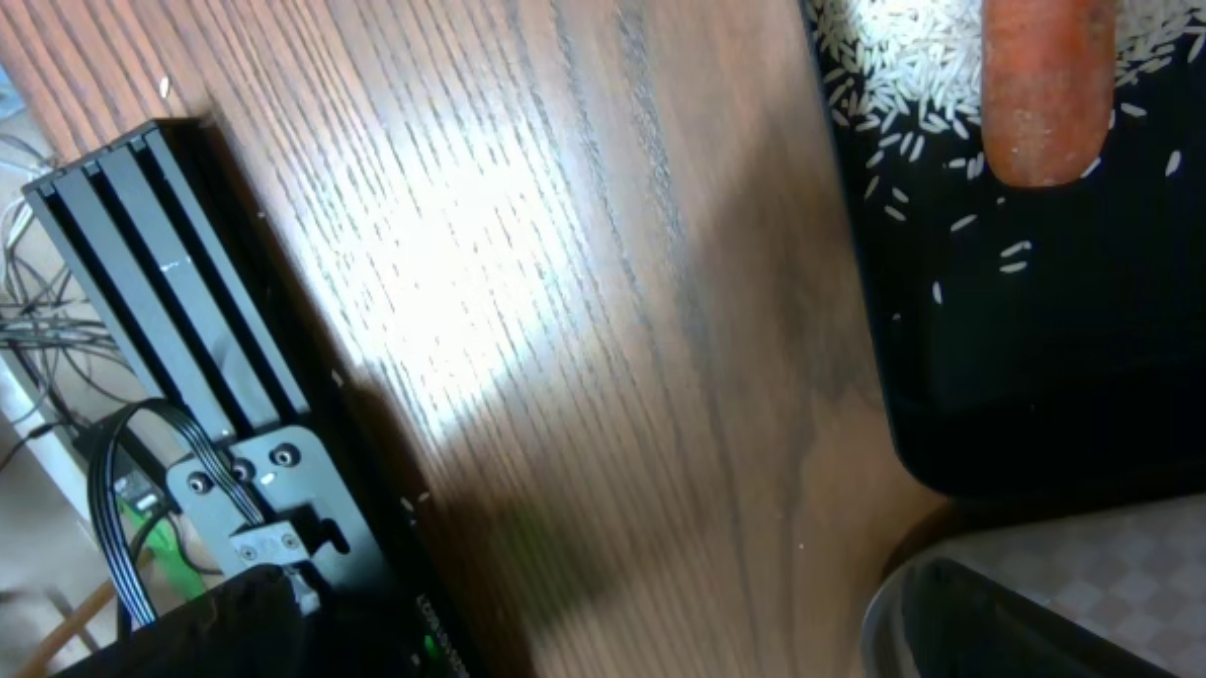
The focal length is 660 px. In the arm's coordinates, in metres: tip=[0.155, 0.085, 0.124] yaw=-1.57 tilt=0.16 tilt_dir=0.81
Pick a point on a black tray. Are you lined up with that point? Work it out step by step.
Black tray: at (1061, 377)
Going straight down, the gripper lands at: (639, 327)
Gap right in the image: about 0.135 m
Gap up in the image: about -0.008 m
Image right, in the arm's axes = (cos(yaw), sin(yaw)) = (cos(-1.57), sin(-1.57)) = (0.001, -1.000)
Image up, in the arm's axes = (-sin(yaw), cos(yaw)) = (1.000, 0.001)
Move = gap right * image right + gap up * image up = 0.135 * (0.001, -1.000) + (-0.008) * (1.000, 0.001) = (-0.008, -0.135) m
Goal = tip + move = (0.155, 0.085) + (-0.008, -0.135) = (0.147, -0.050) m
Distance to move = sqrt((-0.008)^2 + (-0.135)^2) = 0.135 m
Lined up (within 0.02 m)? 0.135 >= 0.02, so no
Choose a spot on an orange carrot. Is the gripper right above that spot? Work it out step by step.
Orange carrot: at (1047, 37)
Going straight down, the gripper lands at: (639, 327)
Gap right in the image: about 0.097 m
Gap up in the image: about 0.086 m
Image right, in the arm's axes = (cos(yaw), sin(yaw)) = (cos(-1.57), sin(-1.57)) = (0.001, -1.000)
Image up, in the arm's axes = (-sin(yaw), cos(yaw)) = (1.000, 0.001)
Move = gap right * image right + gap up * image up = 0.097 * (0.001, -1.000) + 0.086 * (1.000, 0.001) = (0.086, -0.097) m
Goal = tip + move = (0.155, 0.085) + (0.086, -0.097) = (0.241, -0.012) m
Distance to move = sqrt(0.086^2 + (-0.097)^2) = 0.130 m
Lined up (within 0.02 m)? 0.130 >= 0.02, so no
